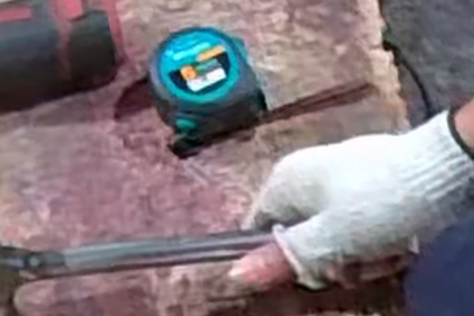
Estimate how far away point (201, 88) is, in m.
0.639
